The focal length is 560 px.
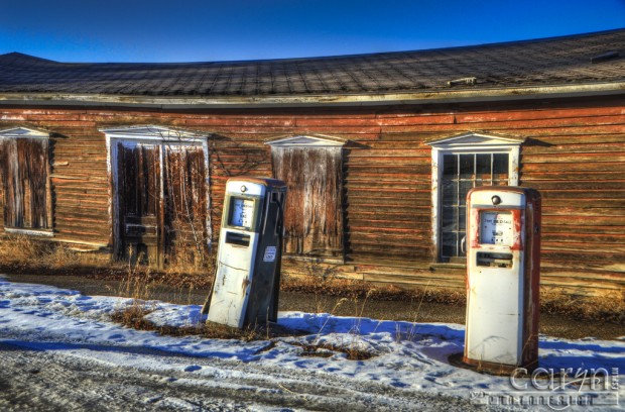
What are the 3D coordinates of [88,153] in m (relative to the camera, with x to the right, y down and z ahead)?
(-4.50, -1.04, 11.30)

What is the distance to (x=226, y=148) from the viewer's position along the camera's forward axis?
10.5 m

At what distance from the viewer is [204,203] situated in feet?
35.2

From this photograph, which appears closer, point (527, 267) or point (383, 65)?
point (527, 267)

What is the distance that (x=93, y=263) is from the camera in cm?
1098

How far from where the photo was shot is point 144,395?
14.0ft

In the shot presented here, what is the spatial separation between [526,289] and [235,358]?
8.88 feet

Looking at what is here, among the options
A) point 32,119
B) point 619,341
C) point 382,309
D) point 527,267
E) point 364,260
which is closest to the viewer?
point 527,267

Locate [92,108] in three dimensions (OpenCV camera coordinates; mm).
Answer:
(-4363, -1927, 11164)

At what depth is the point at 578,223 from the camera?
8.43 metres

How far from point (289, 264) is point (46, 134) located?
575 centimetres

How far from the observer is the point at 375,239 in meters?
9.72

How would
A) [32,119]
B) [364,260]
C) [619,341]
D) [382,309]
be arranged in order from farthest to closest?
[32,119]
[364,260]
[382,309]
[619,341]

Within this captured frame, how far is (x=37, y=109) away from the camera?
1151cm

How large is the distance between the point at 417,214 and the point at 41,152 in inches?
307

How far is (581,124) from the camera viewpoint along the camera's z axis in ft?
27.2

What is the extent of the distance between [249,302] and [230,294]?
0.23m

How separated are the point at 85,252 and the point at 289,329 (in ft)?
21.9

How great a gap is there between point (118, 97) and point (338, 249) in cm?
500

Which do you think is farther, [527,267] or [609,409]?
[527,267]

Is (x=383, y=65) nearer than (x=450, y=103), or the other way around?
(x=450, y=103)

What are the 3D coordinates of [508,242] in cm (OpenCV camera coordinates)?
(173, 32, 498)

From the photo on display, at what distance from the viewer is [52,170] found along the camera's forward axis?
11.6 m
